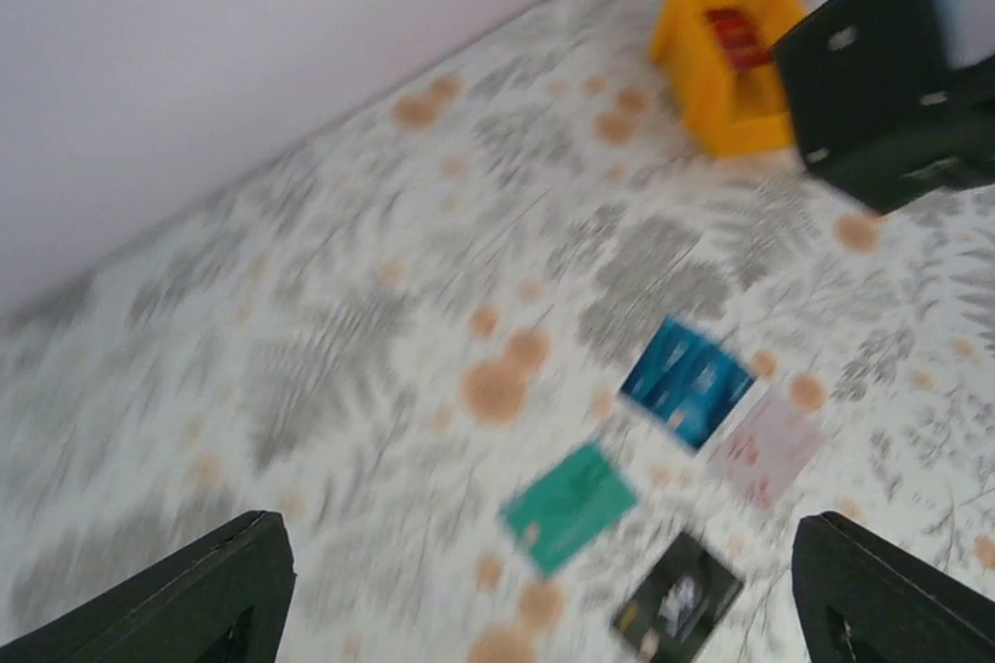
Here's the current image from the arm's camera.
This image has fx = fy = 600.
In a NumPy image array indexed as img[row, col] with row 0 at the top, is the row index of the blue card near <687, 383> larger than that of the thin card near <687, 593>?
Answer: No
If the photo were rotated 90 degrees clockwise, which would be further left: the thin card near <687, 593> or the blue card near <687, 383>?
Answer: The thin card
